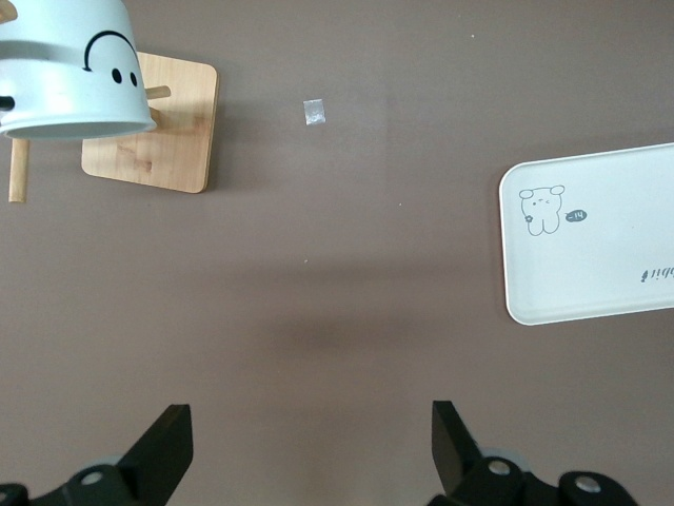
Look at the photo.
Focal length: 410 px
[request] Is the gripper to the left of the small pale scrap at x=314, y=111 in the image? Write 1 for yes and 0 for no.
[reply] 0
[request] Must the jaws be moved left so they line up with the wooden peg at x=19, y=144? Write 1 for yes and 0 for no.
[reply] 1
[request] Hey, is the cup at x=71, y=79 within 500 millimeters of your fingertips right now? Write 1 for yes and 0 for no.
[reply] 1
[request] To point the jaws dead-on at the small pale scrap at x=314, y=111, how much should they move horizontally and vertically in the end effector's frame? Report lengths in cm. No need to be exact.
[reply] 2 centimeters left / 22 centimeters up
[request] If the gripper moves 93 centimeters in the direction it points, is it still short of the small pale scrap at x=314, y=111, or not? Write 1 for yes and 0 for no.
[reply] 0
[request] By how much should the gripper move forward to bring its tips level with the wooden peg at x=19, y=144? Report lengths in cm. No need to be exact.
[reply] about 14 centimeters
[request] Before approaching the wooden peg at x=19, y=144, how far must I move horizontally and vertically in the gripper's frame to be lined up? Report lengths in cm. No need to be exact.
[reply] 23 centimeters left / 13 centimeters up
